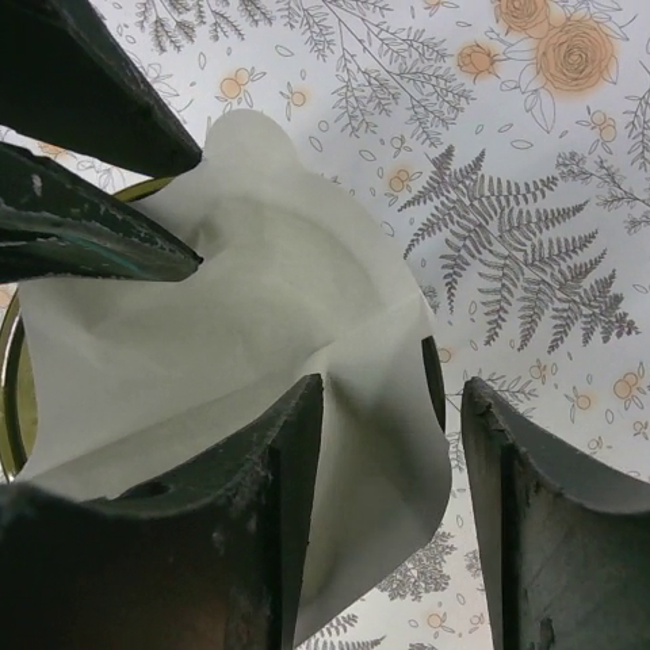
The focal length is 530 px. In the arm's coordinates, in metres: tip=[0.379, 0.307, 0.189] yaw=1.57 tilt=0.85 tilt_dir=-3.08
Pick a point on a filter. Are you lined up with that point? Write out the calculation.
Filter: at (239, 339)
Where the gripper would land, going straight down: (391, 389)
Error right in the picture: about -0.042 m
Error up in the picture: about 0.015 m
Picture right, in the arm's axes = (cos(yaw), sin(yaw)) = (cos(1.57), sin(1.57)) = (0.001, 1.000)
Picture up, in the arm's axes = (-sin(yaw), cos(yaw)) = (-1.000, 0.001)
Move = error right * picture right + error up * picture up = -0.042 * (0.001, 1.000) + 0.015 * (-1.000, 0.001) = (-0.015, -0.042) m
Goal = tip + move = (0.379, 0.307) + (-0.015, -0.042) = (0.364, 0.265) m
Length of the move = sqrt((-0.015)^2 + (-0.042)^2) = 0.045 m
Lined up (within 0.02 m)? 0.045 >= 0.02, so no
